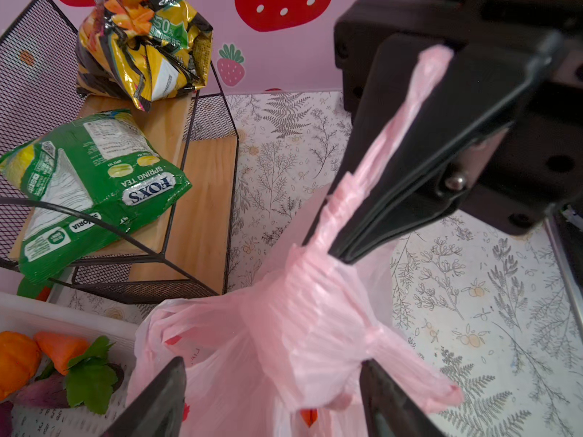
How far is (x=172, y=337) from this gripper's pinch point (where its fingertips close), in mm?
81

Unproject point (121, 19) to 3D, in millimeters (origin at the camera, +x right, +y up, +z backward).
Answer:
(-142, 154, -199)

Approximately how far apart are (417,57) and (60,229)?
0.241 m

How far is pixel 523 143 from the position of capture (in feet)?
0.312

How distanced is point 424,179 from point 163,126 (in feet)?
0.900

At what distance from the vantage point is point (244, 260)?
36.6 cm

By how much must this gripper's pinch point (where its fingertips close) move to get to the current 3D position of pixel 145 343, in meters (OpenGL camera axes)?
(-0.077, -0.013, -0.042)

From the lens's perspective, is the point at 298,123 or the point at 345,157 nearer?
the point at 345,157

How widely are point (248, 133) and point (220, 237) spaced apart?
0.220 m

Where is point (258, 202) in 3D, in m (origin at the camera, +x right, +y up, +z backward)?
(-0.058, 0.024, -0.412)

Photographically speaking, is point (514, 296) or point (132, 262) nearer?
point (132, 262)

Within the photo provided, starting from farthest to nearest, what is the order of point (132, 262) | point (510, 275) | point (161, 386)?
point (510, 275)
point (132, 262)
point (161, 386)

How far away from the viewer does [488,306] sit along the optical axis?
0.314 meters

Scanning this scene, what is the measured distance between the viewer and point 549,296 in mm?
314

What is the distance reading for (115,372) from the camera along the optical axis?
0.270 metres

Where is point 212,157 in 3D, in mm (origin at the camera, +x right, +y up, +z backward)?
(-150, 106, -450)

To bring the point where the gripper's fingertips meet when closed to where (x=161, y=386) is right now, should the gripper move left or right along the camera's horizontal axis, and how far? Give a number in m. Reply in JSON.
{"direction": "left", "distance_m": 0.033}

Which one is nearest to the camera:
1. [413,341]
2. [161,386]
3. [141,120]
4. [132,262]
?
[161,386]

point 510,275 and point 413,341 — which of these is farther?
point 510,275

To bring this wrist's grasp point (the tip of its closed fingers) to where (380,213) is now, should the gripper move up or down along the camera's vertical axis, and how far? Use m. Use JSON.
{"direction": "up", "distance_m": 0.056}

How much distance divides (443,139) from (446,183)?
0.037 meters

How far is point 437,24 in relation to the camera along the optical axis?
0.086 metres

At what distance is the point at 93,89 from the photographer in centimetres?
28.0

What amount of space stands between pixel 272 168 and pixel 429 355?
13.43 inches

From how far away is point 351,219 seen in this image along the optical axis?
7.9cm

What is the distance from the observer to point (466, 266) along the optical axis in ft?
1.109

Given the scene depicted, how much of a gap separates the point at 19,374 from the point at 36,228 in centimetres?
24.6
